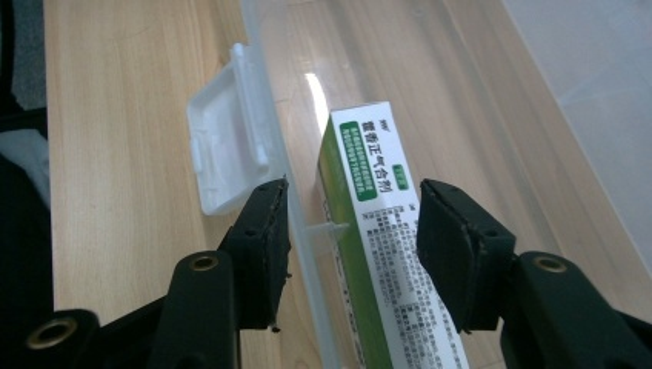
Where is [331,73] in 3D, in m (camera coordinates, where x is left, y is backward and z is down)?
(-0.005, -0.267, -0.089)

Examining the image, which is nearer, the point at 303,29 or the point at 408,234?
the point at 408,234

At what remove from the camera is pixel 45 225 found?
0.847ft

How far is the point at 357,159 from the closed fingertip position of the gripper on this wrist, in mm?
34

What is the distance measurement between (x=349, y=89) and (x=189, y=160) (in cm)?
13.1

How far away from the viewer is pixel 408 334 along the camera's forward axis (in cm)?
11.9

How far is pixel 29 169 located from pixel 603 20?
1.735 feet

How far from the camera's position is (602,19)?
1.010 ft

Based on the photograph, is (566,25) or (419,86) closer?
(419,86)

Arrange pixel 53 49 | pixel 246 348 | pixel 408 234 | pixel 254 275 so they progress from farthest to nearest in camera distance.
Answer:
pixel 53 49 → pixel 246 348 → pixel 408 234 → pixel 254 275

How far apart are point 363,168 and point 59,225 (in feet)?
0.659

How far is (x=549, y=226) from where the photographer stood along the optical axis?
239 millimetres

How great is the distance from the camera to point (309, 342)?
202 millimetres

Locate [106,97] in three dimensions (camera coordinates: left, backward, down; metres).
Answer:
(0.160, -0.242, -0.063)

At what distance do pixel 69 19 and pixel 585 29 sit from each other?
44.0 centimetres

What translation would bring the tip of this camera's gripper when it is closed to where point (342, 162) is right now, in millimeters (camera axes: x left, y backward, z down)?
(2, -29, -16)

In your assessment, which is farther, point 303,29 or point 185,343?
point 303,29

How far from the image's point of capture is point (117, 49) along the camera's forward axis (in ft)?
0.841

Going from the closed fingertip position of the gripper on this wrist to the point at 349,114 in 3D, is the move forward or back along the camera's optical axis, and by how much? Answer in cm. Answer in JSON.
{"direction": "forward", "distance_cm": 3.5}

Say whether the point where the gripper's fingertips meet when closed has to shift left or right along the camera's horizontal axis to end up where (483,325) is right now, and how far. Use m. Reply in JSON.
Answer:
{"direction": "right", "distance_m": 0.027}

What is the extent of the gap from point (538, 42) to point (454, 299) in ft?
1.012

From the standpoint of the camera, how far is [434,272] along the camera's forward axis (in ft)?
0.293

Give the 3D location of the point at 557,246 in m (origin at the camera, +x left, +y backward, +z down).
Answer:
(-0.164, -0.235, 0.044)

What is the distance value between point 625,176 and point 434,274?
0.876ft

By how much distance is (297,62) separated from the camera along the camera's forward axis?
26.8cm

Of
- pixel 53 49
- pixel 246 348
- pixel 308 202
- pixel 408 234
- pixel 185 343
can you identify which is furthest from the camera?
pixel 53 49

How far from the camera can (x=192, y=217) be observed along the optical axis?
220mm
